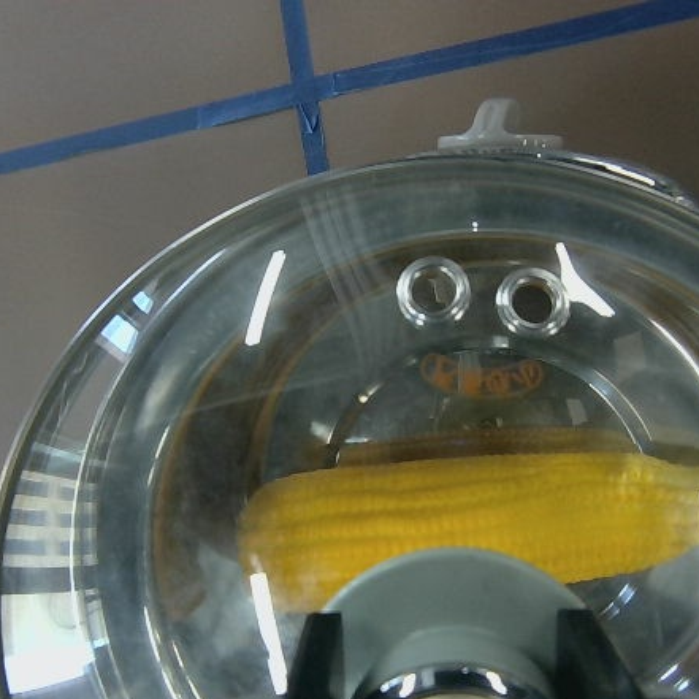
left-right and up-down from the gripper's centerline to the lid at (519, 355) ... 3cm right, 6cm up
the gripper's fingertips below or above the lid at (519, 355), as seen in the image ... below
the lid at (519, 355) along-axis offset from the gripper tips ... 10cm
